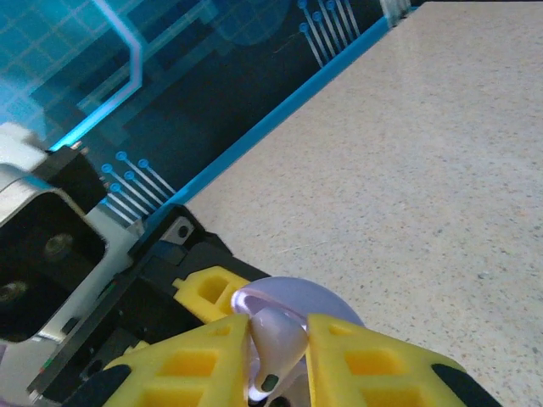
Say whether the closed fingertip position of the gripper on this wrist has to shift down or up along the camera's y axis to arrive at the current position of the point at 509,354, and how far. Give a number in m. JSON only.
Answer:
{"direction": "down", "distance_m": 0.086}

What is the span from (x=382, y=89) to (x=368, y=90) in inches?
1.03

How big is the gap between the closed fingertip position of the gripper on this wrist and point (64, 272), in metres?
0.072

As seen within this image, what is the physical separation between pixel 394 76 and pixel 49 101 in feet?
1.932

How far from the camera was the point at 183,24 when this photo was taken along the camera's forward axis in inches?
22.96

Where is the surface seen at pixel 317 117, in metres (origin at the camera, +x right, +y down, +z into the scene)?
(0.084, -0.166, 0.617)

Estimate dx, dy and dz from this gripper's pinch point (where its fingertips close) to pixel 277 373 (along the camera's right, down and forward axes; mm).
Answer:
(0, 13, 1)

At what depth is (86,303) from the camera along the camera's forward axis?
14.3 centimetres

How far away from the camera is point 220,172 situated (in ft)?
2.258

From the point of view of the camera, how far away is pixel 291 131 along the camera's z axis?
24.85 inches

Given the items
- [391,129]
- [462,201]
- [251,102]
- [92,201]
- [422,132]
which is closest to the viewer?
[92,201]

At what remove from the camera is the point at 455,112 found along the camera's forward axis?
0.458 metres

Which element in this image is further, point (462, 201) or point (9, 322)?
point (462, 201)

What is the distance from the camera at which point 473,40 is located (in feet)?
1.750

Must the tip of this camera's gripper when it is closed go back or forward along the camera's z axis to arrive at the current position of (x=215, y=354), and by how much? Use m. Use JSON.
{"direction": "back", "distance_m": 0.024}

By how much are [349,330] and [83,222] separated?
89 mm

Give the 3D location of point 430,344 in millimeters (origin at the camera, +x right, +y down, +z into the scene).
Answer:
(145, 127, 302)

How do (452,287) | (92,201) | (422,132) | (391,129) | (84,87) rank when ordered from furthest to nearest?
1. (84,87)
2. (391,129)
3. (422,132)
4. (452,287)
5. (92,201)

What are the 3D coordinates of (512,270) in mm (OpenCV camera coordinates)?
(224, 59, 306)

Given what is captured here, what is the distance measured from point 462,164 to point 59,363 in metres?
0.432

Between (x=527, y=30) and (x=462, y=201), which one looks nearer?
(x=462, y=201)

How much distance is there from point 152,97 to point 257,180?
0.834 feet

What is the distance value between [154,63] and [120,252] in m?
0.542

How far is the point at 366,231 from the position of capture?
1.351ft

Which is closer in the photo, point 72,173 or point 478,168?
point 72,173

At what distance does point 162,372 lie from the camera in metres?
0.065

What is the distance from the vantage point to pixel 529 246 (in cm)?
31.1
